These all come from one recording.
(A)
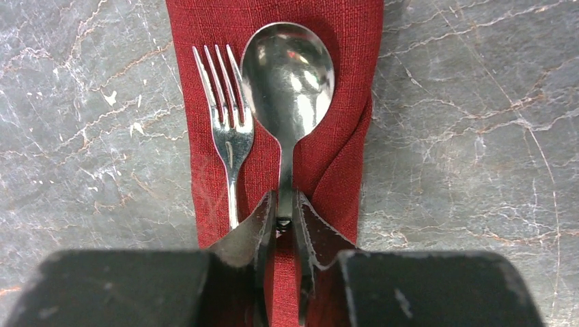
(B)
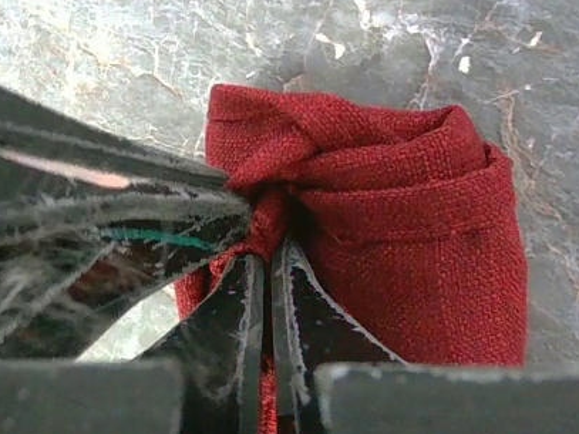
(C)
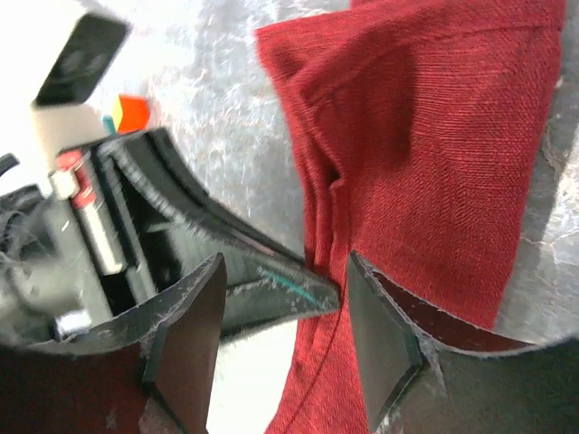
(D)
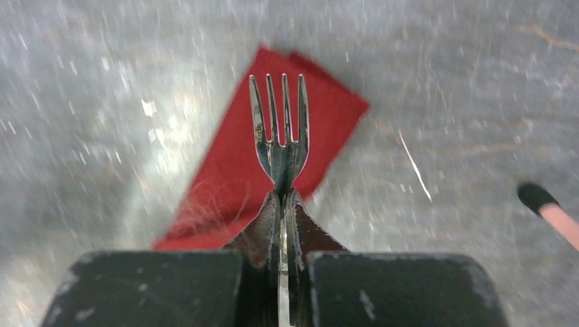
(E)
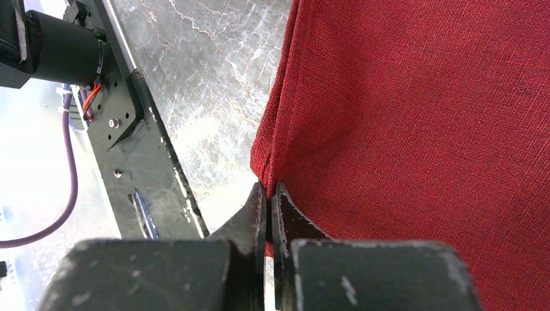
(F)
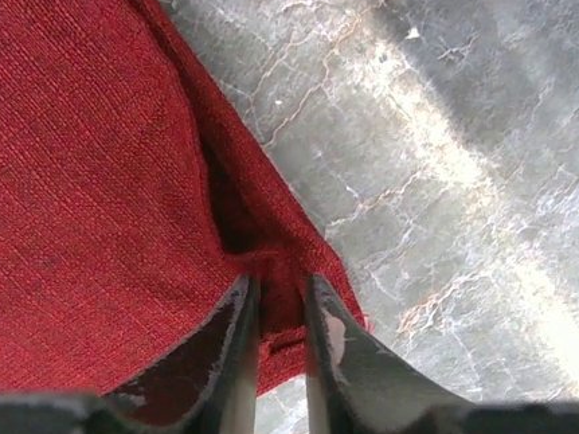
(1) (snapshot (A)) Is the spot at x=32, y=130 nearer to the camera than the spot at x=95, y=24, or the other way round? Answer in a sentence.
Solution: Of the spot at x=32, y=130 and the spot at x=95, y=24, the one nearer the lens is the spot at x=95, y=24.
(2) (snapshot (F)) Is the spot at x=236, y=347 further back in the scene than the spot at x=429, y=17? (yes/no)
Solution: no
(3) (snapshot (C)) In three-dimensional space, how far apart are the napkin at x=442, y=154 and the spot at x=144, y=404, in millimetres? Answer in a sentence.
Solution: The distance of the napkin at x=442, y=154 from the spot at x=144, y=404 is about 126mm.
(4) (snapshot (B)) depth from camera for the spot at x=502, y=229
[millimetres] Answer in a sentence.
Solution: The spot at x=502, y=229 is at a depth of 123mm.
